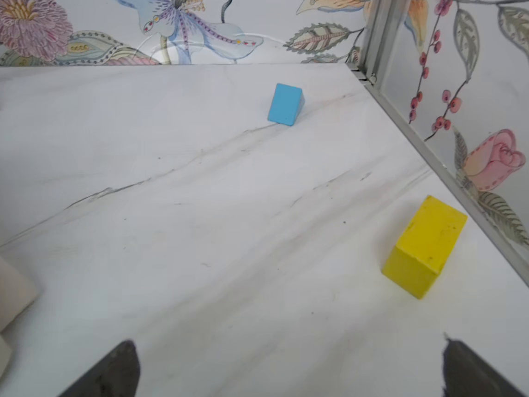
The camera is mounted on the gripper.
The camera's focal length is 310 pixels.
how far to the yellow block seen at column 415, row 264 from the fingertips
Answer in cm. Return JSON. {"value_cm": 12}
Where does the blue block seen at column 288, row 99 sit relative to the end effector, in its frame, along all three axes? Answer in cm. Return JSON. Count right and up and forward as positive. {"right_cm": 0, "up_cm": 2, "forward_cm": 27}
